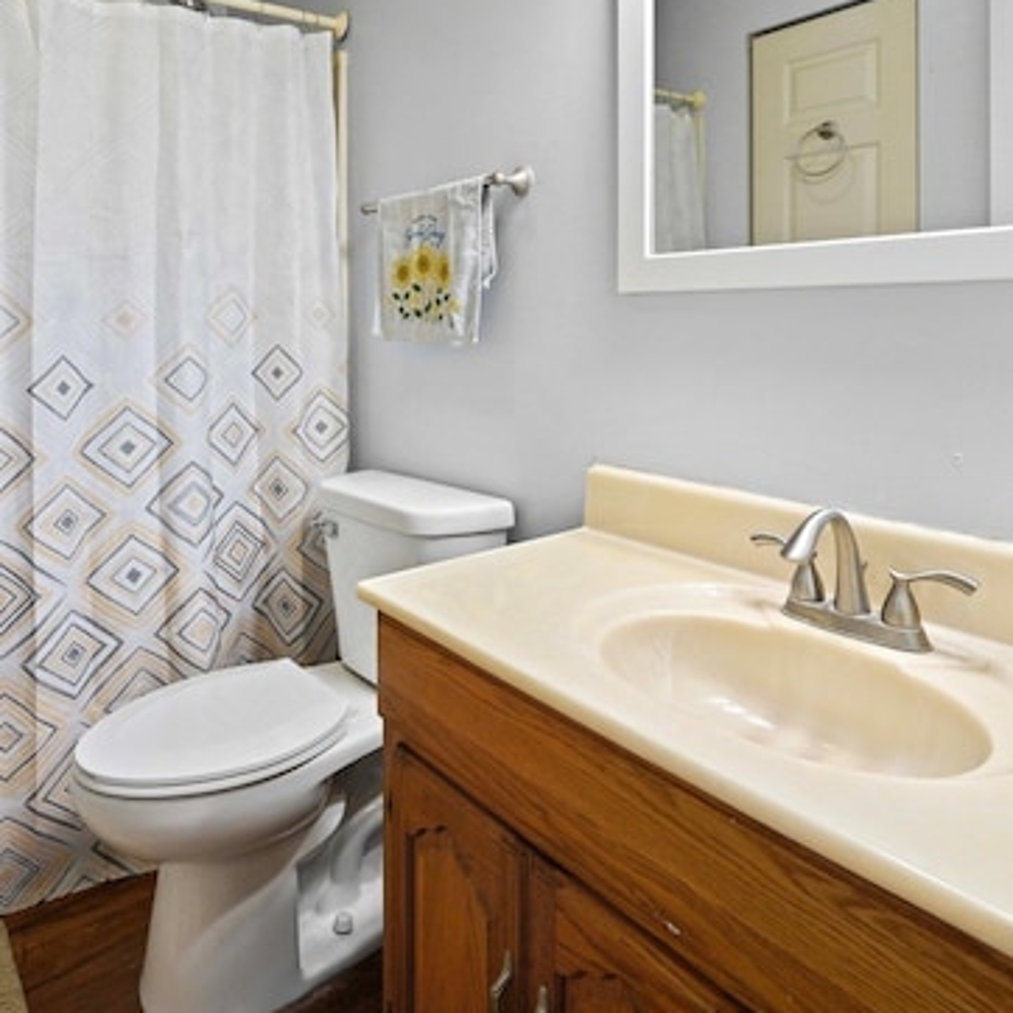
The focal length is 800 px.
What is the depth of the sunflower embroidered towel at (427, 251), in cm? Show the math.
Opposite edges: (441, 184), (441, 343)
Physical size ≈ 31.1 cm
Size in pixels = 343 − 184 = 159 px
Distance = focal length × physical size / size in pixels = 800 × 31.1 / 159 = 156.5 cm
